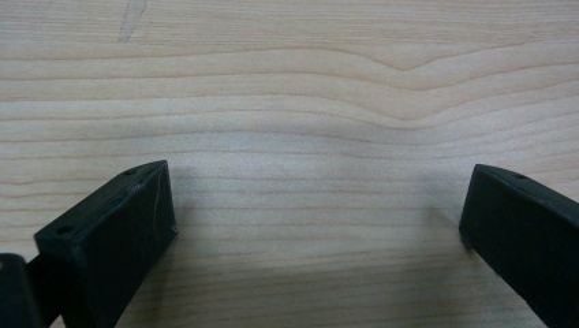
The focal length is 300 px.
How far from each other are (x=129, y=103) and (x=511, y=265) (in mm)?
134

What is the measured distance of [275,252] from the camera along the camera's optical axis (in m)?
0.094

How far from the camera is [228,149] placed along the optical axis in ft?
0.357

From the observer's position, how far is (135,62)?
4.88 inches

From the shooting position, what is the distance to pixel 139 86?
4.69 inches

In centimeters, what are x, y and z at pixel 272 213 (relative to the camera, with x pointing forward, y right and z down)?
(9.9, -0.6, 1.7)

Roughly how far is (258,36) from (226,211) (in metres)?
0.079

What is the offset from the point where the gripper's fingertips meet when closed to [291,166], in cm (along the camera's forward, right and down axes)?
(-0.7, -0.9, -0.7)

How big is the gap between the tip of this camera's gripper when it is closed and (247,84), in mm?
49

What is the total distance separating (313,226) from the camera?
98mm

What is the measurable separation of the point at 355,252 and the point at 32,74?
0.145 meters

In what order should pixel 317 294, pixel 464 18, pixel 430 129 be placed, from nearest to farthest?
1. pixel 317 294
2. pixel 430 129
3. pixel 464 18

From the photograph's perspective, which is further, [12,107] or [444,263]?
[12,107]

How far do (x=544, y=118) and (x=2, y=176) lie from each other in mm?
201

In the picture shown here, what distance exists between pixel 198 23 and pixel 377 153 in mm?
98

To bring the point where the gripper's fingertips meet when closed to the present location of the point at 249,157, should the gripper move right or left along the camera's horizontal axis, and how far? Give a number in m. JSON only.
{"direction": "left", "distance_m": 0.024}

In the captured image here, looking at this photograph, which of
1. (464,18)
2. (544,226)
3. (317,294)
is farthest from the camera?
(464,18)

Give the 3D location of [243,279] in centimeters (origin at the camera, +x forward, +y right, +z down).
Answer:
(9.1, -1.4, 3.5)

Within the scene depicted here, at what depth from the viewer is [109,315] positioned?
6.1 cm

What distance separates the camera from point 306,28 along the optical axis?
13.3 cm

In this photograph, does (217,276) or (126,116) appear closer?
(217,276)

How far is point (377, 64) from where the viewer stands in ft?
0.411

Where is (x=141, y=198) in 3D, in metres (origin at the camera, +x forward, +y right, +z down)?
(0.070, -0.035, 0.008)

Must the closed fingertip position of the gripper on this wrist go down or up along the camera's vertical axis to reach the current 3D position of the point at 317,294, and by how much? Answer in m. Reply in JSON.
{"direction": "down", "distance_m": 0.032}

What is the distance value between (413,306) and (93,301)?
0.270 feet

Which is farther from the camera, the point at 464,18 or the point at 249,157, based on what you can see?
the point at 464,18

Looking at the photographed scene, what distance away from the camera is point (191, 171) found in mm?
105
